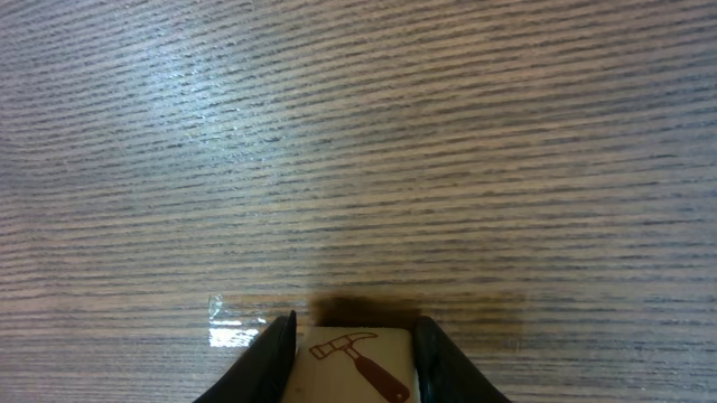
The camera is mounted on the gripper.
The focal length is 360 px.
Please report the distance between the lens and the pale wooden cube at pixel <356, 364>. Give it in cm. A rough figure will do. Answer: Close to 8 cm.
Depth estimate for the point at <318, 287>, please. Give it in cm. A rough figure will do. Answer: Roughly 10 cm.
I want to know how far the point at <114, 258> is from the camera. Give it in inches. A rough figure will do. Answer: Estimated at 5 in.
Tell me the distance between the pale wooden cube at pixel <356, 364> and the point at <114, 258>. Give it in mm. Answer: Looks like 87 mm.
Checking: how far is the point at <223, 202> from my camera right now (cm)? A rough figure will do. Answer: Close to 10 cm.
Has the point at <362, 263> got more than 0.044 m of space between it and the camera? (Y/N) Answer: Y
